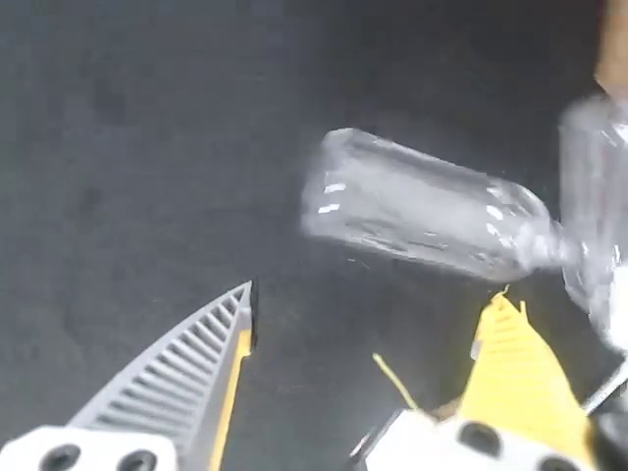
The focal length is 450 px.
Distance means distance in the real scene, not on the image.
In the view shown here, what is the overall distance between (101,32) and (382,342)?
0.19 meters

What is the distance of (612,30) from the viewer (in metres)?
0.16

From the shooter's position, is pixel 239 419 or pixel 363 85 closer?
pixel 363 85

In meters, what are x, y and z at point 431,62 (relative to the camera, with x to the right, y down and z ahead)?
(0.049, -0.064, 0.170)

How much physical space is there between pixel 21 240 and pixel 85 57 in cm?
8.8

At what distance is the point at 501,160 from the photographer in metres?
0.19

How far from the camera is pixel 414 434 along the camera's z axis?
0.07 meters

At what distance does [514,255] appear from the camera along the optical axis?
0.693 feet

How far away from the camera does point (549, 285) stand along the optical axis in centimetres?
22.1

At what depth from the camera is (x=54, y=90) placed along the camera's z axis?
16.9cm

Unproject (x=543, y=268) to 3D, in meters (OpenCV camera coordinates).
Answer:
(0.116, 0.018, 0.216)

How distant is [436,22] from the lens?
163 mm

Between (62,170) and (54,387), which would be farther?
(54,387)

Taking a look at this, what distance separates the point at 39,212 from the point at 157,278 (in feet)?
0.19

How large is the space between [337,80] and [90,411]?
0.452 feet

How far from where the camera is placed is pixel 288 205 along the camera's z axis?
196 millimetres

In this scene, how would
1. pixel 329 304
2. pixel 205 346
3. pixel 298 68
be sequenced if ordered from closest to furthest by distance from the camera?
pixel 205 346
pixel 298 68
pixel 329 304

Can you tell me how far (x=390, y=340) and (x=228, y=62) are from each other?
15.6 cm

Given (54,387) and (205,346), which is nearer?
(205,346)

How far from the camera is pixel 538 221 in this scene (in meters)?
0.20

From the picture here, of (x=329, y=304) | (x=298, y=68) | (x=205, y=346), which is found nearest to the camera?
(x=205, y=346)

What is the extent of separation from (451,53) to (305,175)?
0.239 feet

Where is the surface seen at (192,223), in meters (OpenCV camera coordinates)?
(-0.048, -0.003, 0.198)
